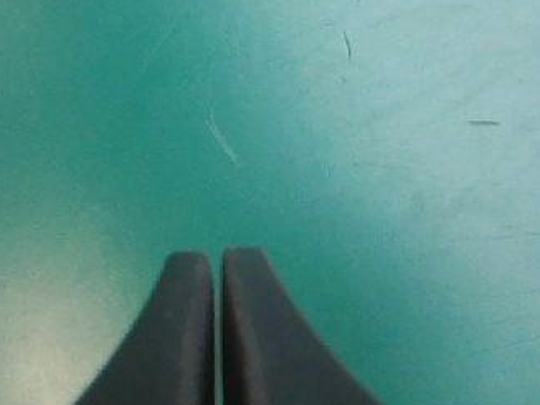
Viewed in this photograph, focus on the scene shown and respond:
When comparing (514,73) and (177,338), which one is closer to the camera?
(177,338)

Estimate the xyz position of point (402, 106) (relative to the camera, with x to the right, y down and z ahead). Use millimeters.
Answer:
(44, -32, 276)

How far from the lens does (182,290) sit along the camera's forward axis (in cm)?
10.3

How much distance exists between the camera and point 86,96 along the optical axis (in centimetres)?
29.0

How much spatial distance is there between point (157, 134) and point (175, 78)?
21 mm

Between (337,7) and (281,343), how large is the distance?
207 mm

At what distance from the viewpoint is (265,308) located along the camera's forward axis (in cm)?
9.9

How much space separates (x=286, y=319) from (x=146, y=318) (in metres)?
0.016

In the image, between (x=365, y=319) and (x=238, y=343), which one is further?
(x=365, y=319)

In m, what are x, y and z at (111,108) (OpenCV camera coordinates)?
(-0.057, -0.034, 0.289)

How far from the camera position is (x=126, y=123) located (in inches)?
11.32

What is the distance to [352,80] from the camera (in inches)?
10.95

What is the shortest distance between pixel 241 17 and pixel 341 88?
0.043m

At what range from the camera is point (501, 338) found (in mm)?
269

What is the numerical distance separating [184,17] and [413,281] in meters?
0.120

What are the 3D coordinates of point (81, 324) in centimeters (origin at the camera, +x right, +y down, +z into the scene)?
(-6.5, 4.2, 28.6)

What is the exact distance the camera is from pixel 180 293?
10.2 cm

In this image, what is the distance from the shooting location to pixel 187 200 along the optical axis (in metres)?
0.283

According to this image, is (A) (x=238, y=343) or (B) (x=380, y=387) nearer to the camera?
(A) (x=238, y=343)

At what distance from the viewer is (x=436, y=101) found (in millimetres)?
274

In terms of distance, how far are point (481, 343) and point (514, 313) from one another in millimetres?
14
